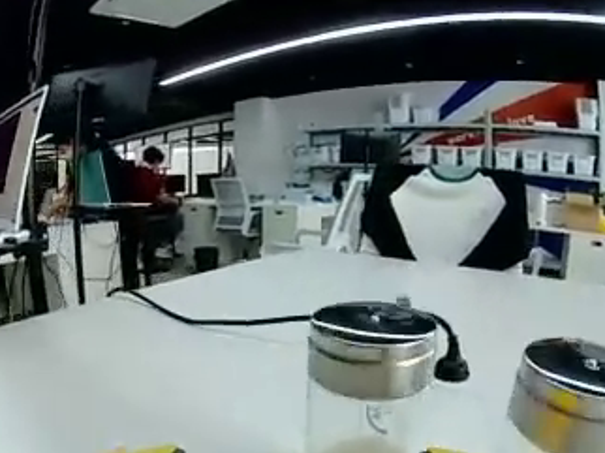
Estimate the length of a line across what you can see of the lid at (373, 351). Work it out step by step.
Real span ≈ 4.9 cm
Edge pixels: (310, 351), (434, 351)
Apparent span = 434 − 310 = 124 px
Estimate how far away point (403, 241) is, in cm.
104.8
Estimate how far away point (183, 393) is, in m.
0.332
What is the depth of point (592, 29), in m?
2.749
